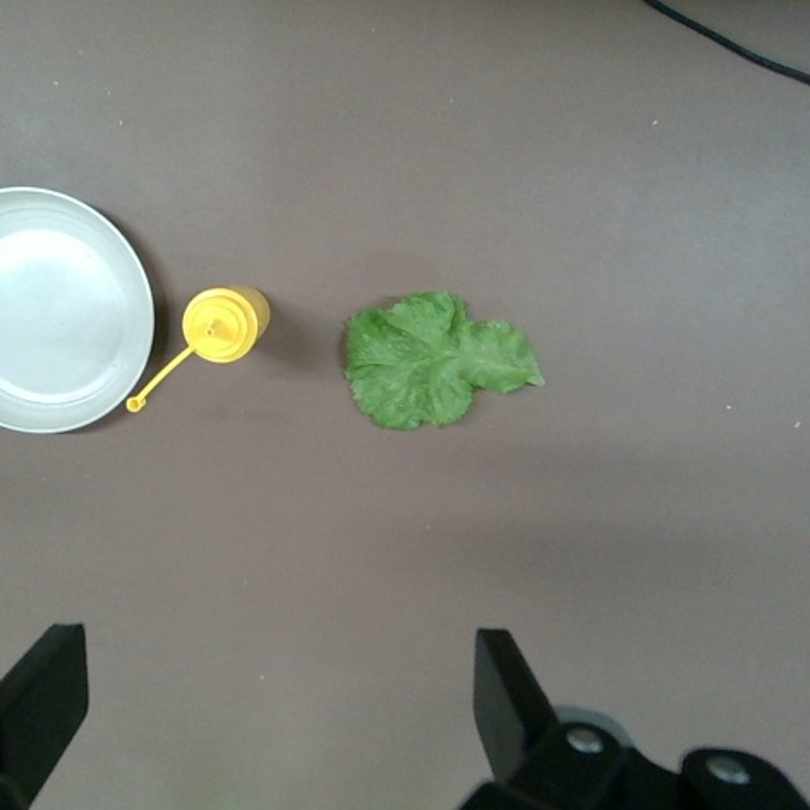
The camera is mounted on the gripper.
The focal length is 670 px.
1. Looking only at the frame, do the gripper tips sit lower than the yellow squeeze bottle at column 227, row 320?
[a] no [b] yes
b
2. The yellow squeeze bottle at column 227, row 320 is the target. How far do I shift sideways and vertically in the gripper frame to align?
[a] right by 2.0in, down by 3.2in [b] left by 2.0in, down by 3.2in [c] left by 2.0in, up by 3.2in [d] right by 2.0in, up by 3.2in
c
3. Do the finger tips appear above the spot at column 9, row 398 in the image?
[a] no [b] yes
a
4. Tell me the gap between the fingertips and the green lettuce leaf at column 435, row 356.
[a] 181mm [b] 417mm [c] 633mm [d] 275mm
b
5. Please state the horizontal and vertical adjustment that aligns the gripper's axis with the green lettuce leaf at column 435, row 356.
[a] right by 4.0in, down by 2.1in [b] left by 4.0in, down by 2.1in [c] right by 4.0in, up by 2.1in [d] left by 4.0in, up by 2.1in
c
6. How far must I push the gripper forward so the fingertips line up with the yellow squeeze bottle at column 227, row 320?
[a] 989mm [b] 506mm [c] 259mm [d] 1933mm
c
